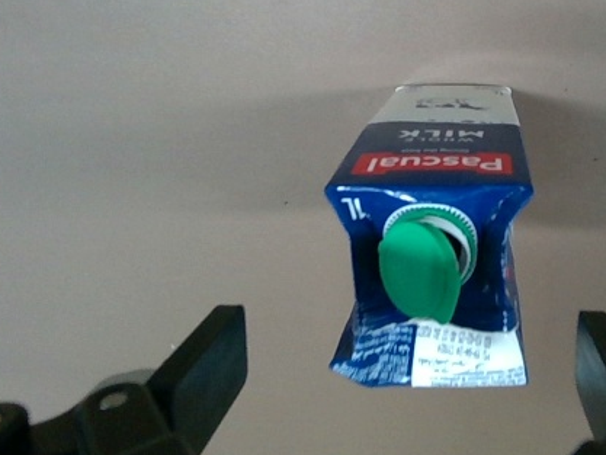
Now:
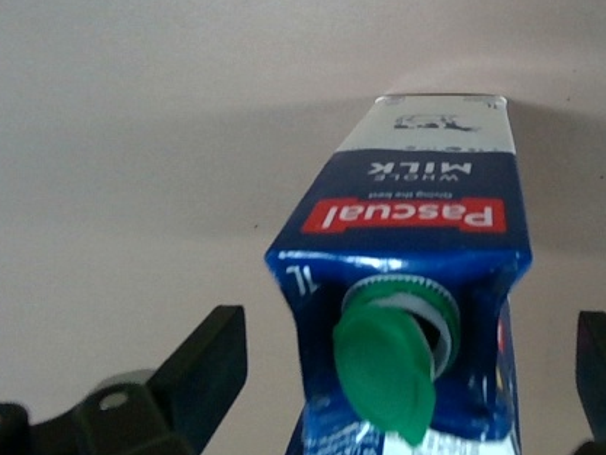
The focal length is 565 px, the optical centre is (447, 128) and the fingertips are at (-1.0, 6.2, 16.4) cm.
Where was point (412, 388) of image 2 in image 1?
[442, 282]
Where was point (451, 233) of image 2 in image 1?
[469, 175]
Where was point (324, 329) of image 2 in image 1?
[371, 245]
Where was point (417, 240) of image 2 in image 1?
[443, 180]
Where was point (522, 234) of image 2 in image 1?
[525, 176]
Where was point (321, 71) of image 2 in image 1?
[348, 63]
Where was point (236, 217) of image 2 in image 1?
[269, 194]
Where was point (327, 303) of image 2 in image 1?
[373, 226]
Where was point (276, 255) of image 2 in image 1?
[334, 188]
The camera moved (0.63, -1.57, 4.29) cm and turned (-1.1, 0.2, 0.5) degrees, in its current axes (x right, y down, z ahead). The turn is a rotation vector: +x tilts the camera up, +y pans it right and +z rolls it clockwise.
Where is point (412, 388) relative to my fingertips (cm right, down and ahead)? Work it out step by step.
In image 1: (442, 282)
Lens distortion: small
Corrected for the turn = (442, 282) rotated by (1.1, -0.2, -0.5) degrees = (441, 270)
Shift in y = 270 - 388 = -118 px
Pixels from centre = 270 - 128 = 142 px
Depth = (focal length * move down - pixels from centre * move ahead) / shift = (565 * (-1.57) - 142 * 4.29) / (-118) = (-887.05 - 609.18) / (-118) = -1496.23 / (-118) = 12.7 cm
Right of the camera = (x - centre x) * depth / focal length = (412 - 447) * 12.7 / 565 = -0.8 cm
Down from the camera = (y - centre y) * depth / focal length = (388 - 128) * 12.7 / 565 = 5.8 cm
From the fingertips = (right, down, depth) - fingertips = (-0.8, 5.8, 12.7) - (-1.0, 6.2, 16.4) = (0.2, -0.4, -3.7) cm
Is that point where the fingertips would close? maybe
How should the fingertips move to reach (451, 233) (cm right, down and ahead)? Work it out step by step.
In image 1: (469, 175)
Lens distortion: small
Corrected for the turn = (469, 175) rotated by (1.1, -0.2, -0.5) degrees = (467, 164)
Shift in y = 164 - 233 = -69 px
Pixels from centre = 164 - 128 = 36 px
Depth = (focal length * move down - pixels from centre * move ahead) / shift = (565 * (-1.57) - 36 * 4.29) / (-69) = (-887.05 - 154.44) / (-69) = -1041.49 / (-69) = 15.1 cm
Right of the camera = (x - centre x) * depth / focal length = (451 - 447) * 15.1 / 565 = 0.1 cm
Down from the camera = (y - centre y) * depth / focal length = (233 - 128) * 15.1 / 565 = 2.8 cm
From the fingertips = (right, down, depth) - fingertips = (0.1, 2.8, 15.1) - (-1.0, 6.2, 16.4) = (1.1, -3.4, -1.3) cm
Is that point where the fingertips would close? no
